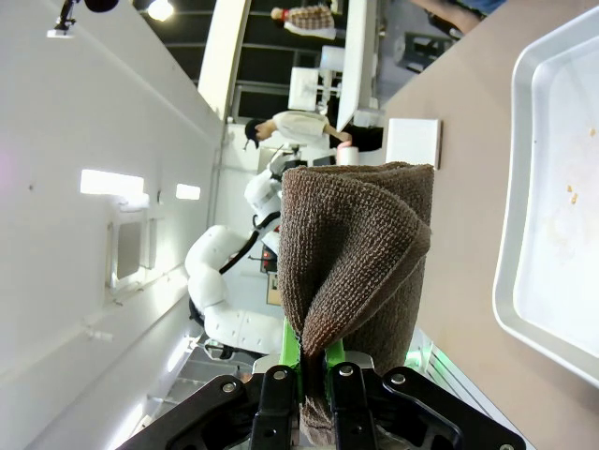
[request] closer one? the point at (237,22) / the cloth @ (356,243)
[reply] cloth @ (356,243)
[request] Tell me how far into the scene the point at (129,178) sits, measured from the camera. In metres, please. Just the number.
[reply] 2.797
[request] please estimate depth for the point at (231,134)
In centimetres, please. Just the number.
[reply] 532.8
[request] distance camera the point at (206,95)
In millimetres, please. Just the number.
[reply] 5101
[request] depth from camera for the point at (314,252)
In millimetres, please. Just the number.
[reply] 123
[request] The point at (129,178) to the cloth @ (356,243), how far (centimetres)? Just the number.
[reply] 313.2
